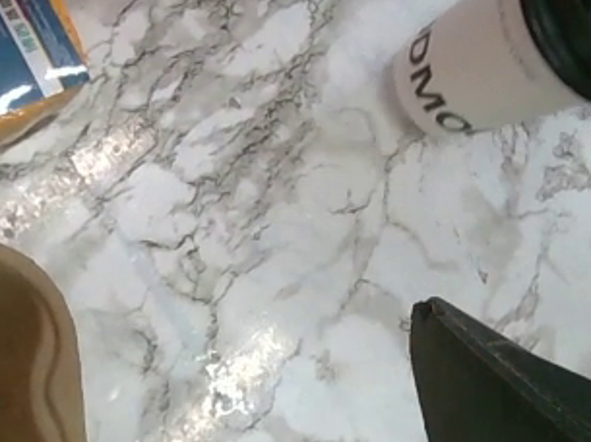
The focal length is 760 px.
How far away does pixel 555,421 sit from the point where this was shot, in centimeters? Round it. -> The camera is 9 centimetres from pixel 555,421.
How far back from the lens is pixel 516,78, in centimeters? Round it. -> I'd estimate 36 centimetres.
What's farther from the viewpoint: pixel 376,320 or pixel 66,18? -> Farther: pixel 376,320
